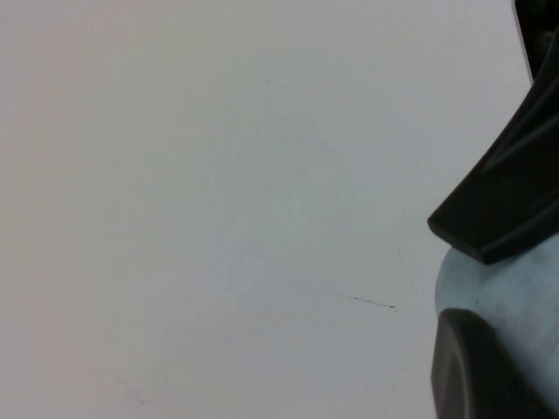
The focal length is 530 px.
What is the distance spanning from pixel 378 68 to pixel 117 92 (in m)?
0.184

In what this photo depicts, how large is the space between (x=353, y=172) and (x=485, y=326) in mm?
278

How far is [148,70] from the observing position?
376 mm

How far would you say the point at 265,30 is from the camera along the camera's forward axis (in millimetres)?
375

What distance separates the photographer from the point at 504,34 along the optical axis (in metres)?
0.372

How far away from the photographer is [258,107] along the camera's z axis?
0.376 meters

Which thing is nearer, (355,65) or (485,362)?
(485,362)

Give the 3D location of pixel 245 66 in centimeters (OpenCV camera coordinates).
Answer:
(-2.5, -10.5, 37.7)

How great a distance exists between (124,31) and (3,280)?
0.645 ft

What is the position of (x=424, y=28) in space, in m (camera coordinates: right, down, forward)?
(0.100, -0.130, 0.373)

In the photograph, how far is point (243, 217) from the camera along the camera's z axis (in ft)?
1.243

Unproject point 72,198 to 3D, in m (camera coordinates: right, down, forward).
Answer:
(-0.148, -0.012, 0.379)

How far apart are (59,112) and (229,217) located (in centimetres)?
14.0

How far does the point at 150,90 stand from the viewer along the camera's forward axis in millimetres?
376

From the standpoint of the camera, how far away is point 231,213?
379 millimetres

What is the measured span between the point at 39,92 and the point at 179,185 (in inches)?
4.59

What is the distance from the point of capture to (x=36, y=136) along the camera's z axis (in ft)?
1.236

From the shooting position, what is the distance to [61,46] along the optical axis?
1.228ft

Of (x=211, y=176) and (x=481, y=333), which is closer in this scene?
(x=481, y=333)

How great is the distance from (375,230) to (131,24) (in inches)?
8.84
